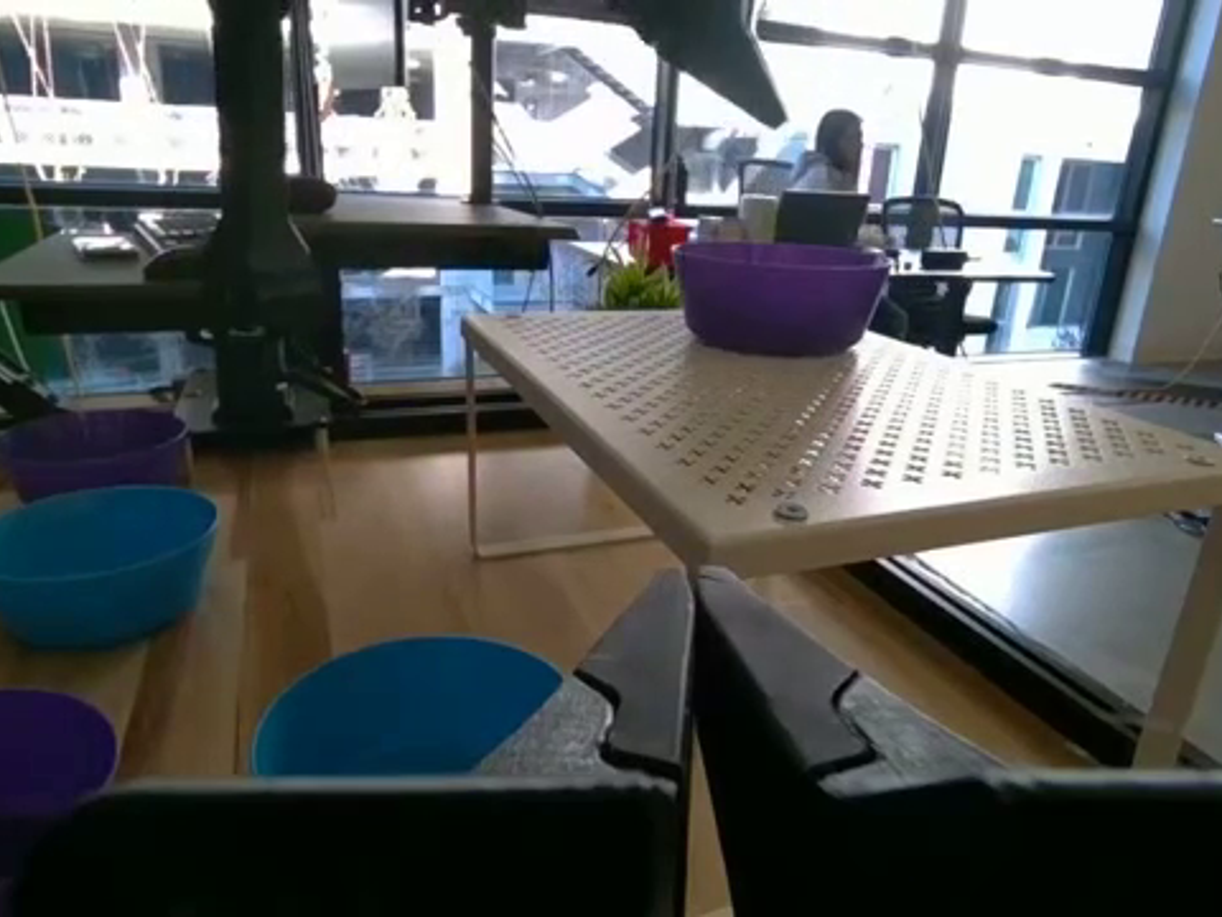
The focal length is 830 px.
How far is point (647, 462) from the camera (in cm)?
25.9
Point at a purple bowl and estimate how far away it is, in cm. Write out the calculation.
Pixel: (782, 301)
Opposite edges: (684, 296), (877, 304)
Apparent size = √((877 - 684)² + (304 - 296)²) = 193 px
Actual size ≈ 9.9 cm
Depth = focal length · actual size / apparent size = 830 · 9.9 / 193 = 42.6 cm
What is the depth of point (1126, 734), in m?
0.363
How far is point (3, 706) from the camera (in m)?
0.303
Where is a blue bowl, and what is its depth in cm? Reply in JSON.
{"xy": [408, 709], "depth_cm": 34.4}
